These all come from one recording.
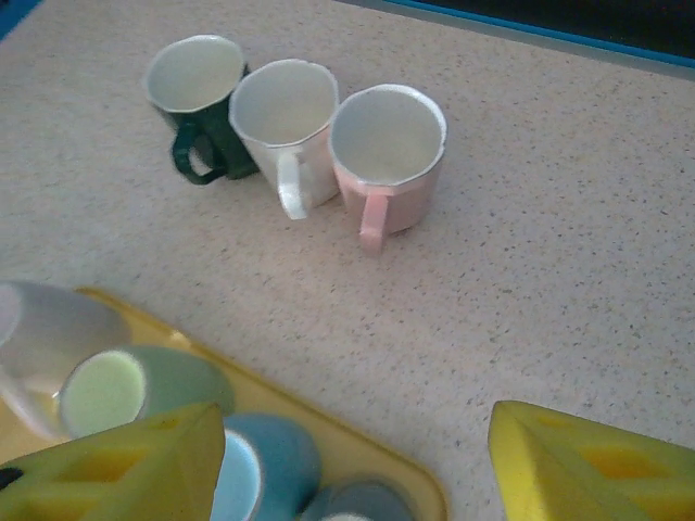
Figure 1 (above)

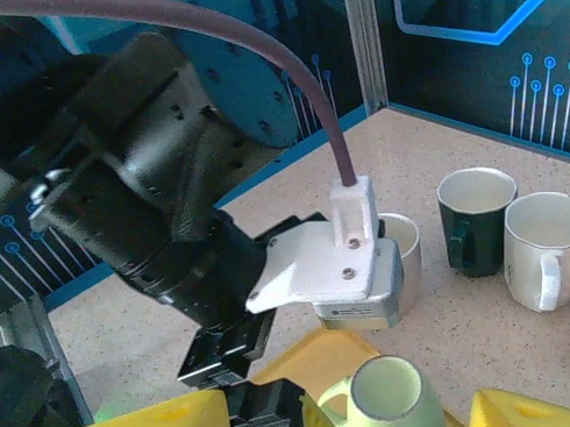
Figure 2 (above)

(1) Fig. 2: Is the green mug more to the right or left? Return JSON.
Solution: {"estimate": "right"}
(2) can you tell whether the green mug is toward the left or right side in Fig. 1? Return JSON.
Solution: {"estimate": "left"}
